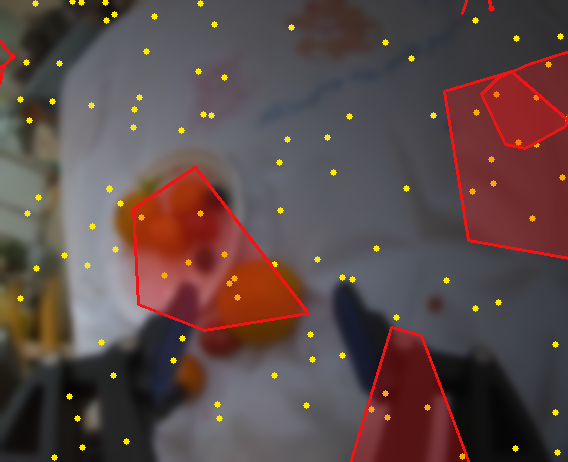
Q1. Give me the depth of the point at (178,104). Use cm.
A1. 35.3 cm.

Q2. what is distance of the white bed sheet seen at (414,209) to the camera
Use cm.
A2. 18.5 cm.

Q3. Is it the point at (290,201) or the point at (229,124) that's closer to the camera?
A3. The point at (290,201).

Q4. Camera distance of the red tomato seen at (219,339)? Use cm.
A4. 20.7 cm.

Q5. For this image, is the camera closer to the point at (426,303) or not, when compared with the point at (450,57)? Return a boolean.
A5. True

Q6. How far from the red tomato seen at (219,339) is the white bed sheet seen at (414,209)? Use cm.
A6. 17.6 cm.

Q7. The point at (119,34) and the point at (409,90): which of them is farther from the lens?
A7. The point at (119,34).

